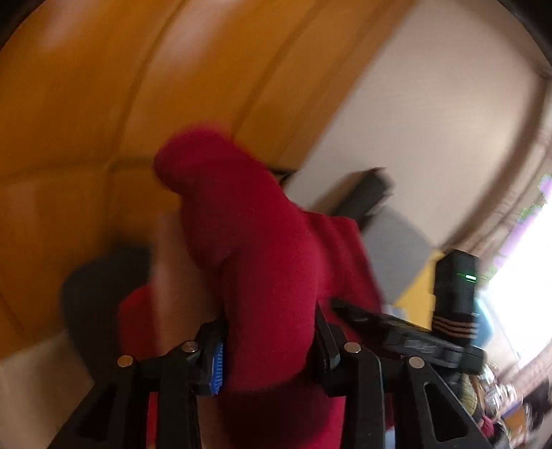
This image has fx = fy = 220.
Query: Can you tell how far the spot at x=307, y=203 is from the camera? Round it. Write numbers in words.
Result: one hundred forty-five centimetres
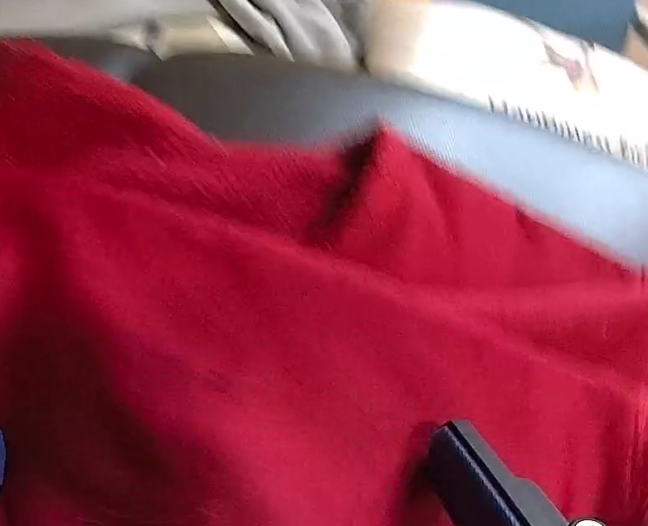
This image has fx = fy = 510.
Query: Can you tell how far the spot at x=377, y=485 is from the camera? Round it. Write numbers in words.
Result: eleven centimetres
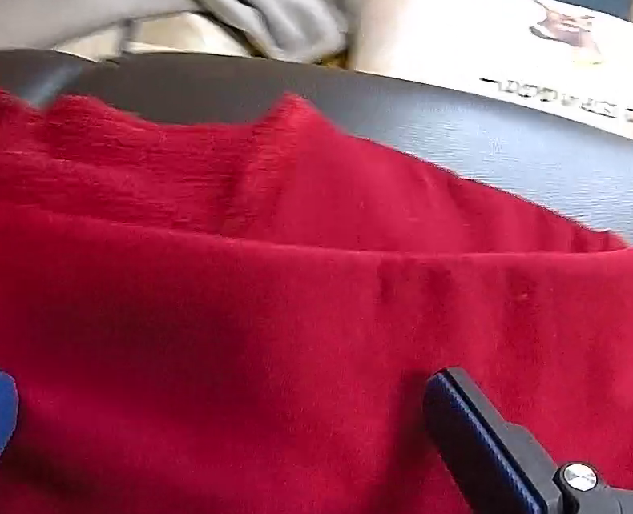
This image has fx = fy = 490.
Query: Can you tell how far the spot at x=485, y=355 is from the camera? Round it. Write numbers in words.
Result: twelve centimetres
